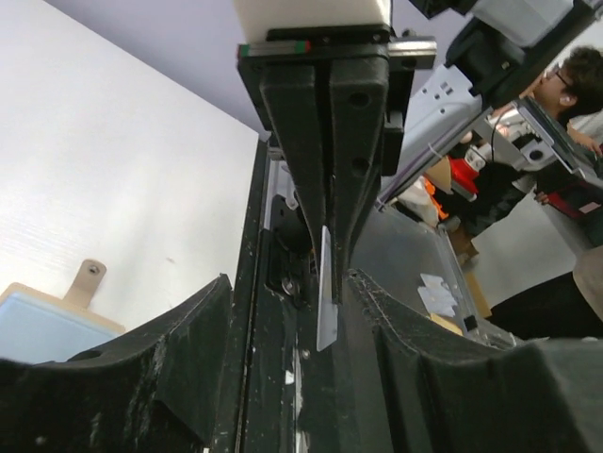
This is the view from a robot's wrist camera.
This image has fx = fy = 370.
Camera-wise, the surface at (383, 149) or the surface at (55, 122), which is closer?
the surface at (383, 149)
How far off is the surface at (397, 432) from whoever took this picture, in m?
approximately 0.067 m
distance from camera to the surface at (40, 133), in m?
approximately 0.431 m
